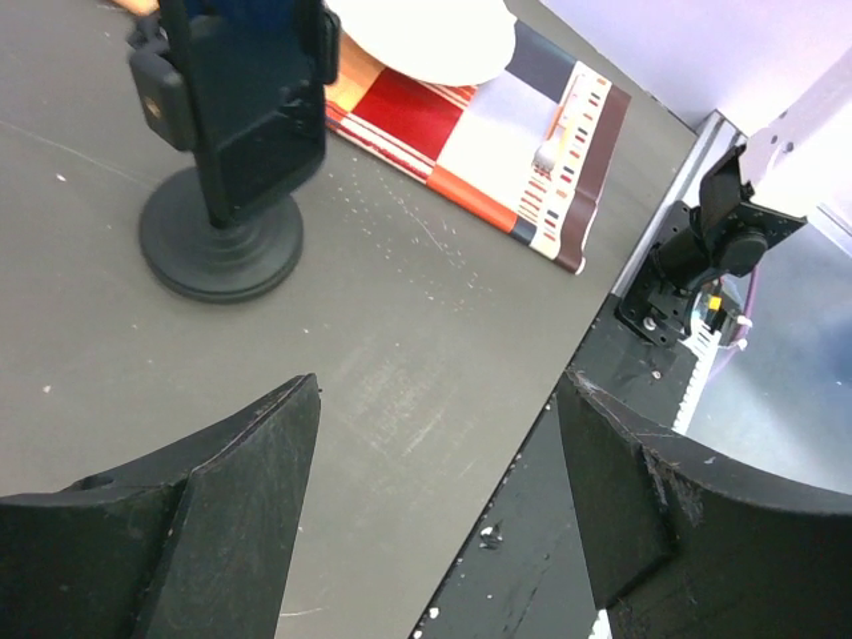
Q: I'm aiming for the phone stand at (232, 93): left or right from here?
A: Left
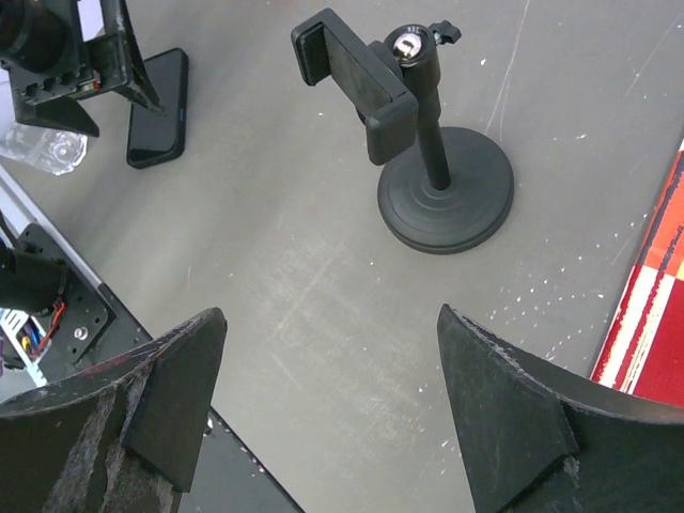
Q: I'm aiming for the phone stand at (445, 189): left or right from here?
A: Right
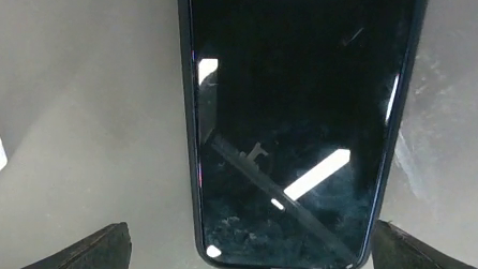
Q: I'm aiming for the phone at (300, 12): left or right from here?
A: Right
